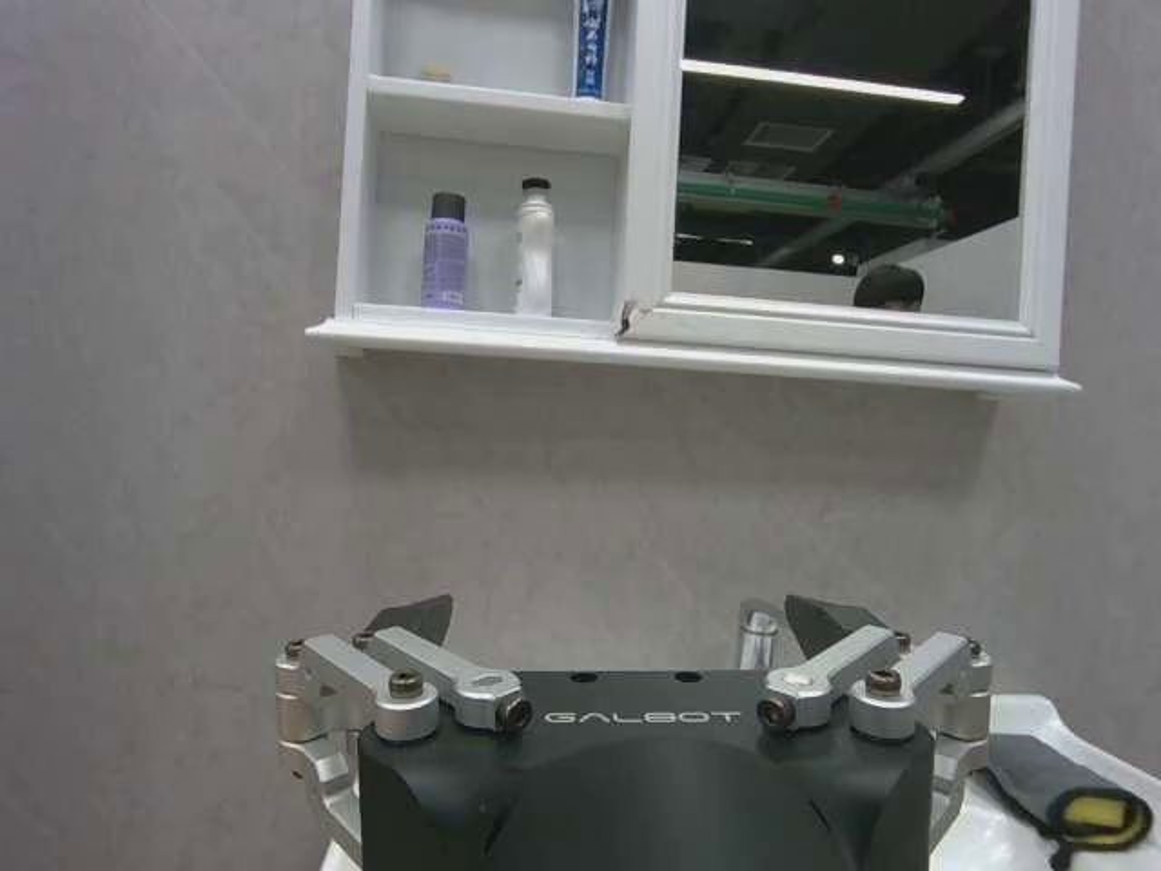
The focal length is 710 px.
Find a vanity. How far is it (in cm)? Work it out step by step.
Pixel: (784, 162)
Endpoints: (341, 196), (1067, 196)
Size in pixels = 1067 − 341 = 726 px
Real size ≈ 75.8 cm
Depth = focal length × real size ÷ size in pixels = 710 × 75.8 ÷ 726 = 74.1 cm
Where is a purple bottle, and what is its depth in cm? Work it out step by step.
Pixel: (445, 240)
Endpoints: (442, 307), (449, 193)
Size in pixels = √((449 − 442)² + (307 − 193)²) = 114 px
Real size ≈ 11.7 cm
Depth = focal length × real size ÷ size in pixels = 710 × 11.7 ÷ 114 = 72.9 cm
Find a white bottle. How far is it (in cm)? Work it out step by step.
Pixel: (534, 216)
Endpoints: (534, 315), (536, 178)
Size in pixels = √((536 − 534)² + (315 − 178)²) = 137 px
Real size ≈ 14.2 cm
Depth = focal length × real size ÷ size in pixels = 710 × 14.2 ÷ 137 = 73.6 cm
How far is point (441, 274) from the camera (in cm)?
70.8
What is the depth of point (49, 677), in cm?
74.9
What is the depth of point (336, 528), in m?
0.78
